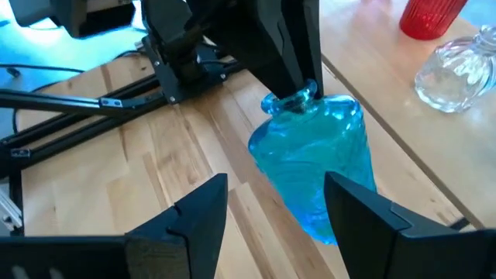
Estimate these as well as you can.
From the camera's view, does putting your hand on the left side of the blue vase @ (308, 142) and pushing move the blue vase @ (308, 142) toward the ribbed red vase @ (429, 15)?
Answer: Yes.
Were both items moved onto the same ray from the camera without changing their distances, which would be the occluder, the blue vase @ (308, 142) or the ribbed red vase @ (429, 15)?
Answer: The blue vase.
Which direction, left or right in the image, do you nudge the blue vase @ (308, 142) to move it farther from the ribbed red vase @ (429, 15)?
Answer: Left.
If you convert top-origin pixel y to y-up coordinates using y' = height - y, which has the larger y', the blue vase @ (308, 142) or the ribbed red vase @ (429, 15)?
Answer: The ribbed red vase.
